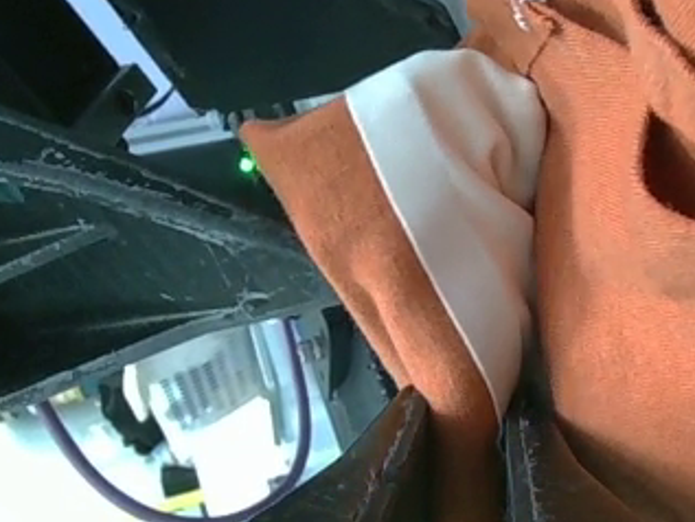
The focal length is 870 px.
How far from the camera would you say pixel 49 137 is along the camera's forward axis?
0.133 meters

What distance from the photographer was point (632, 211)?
4.14 inches

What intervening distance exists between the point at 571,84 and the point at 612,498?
0.192 feet

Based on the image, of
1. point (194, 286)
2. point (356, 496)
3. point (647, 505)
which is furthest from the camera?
point (194, 286)

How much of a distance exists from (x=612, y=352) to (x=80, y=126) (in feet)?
0.433

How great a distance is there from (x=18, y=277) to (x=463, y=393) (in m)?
0.079

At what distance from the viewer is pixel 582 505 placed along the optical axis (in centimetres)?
8.7

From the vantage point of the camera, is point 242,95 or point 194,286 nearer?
point 194,286

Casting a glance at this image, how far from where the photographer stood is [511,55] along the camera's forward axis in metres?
0.129

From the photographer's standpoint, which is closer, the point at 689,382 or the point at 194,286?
the point at 689,382

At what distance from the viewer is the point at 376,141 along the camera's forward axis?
12.6 cm

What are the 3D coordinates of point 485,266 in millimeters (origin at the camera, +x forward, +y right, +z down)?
(126, 20, 1)

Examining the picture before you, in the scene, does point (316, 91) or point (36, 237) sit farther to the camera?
point (316, 91)

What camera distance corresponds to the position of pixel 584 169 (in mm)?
117

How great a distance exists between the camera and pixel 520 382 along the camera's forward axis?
13.8cm

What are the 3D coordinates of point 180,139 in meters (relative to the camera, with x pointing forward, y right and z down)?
(0.427, -0.076, -0.057)

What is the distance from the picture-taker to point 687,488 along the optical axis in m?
0.111

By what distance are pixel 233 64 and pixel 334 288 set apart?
0.085m

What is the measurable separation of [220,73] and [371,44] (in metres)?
0.040

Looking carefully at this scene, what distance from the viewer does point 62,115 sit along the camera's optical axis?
19.9 cm

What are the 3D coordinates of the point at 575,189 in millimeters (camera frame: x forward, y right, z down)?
(120, 32, -10)

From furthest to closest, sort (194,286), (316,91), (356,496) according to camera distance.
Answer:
(316,91) → (194,286) → (356,496)
